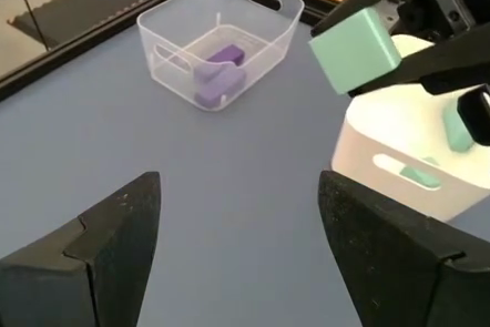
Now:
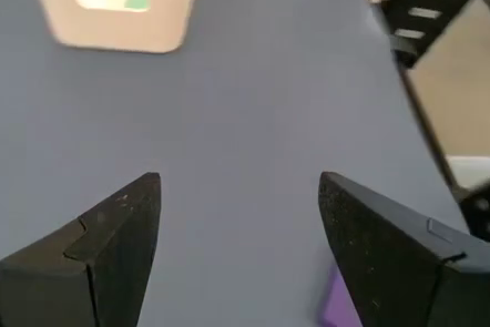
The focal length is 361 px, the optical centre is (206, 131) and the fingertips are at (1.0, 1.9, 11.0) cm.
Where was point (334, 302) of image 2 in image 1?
out of view
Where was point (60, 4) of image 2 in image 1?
[355, 154]
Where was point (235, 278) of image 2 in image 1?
out of view
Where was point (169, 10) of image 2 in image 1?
[456, 199]
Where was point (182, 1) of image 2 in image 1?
[475, 198]
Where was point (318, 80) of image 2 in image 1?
out of view
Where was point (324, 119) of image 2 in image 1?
out of view
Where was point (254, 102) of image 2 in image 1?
out of view
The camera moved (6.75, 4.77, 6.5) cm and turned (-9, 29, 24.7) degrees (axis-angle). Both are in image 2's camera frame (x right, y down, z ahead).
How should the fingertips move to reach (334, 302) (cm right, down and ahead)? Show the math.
In image 1: out of view, so can't triangulate
Estimated depth ≈ 22.2 cm
Right of the camera ≈ 7.9 cm
Down from the camera ≈ 10.7 cm
From the fingertips = (right, down, depth) − fingertips = (7.9, 10.7, 22.2) − (1.0, 1.9, 11.0) = (6.9, 8.8, 11.2) cm
Between the fingers? no
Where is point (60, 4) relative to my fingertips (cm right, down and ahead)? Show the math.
In image 1: (355, 154)
Lens distortion: small
Corrected for the turn = (355, 154) rotated by (9, -29, -24.7) degrees = (154, 75)
Shift in x = 154 − 60 = 94 px
Pixels from centre = 154 − 206 = -52 px
Depth = (focal length × move right − pixels from centre × move ahead) ÷ shift = (361 × 6.75 − (-52) × 6.5) ÷ 94 = (2436.75 − (-338)) ÷ 94 = 2774.75 ÷ 94 = 29.5 cm
Right of the camera = (x − centre x) × depth ÷ focal length = (60 − 206) × 29.5 ÷ 361 = -11.9 cm
Down from the camera = (y − centre y) × depth ÷ focal length = (4 − 131) × 29.5 ÷ 361 = -10.4 cm
From the fingertips = (right, down, depth) − fingertips = (-11.9, -10.4, 29.5) − (1.0, 1.9, 11.0) = (-12.9, -12.3, 18.5) cm
Between the fingers? no
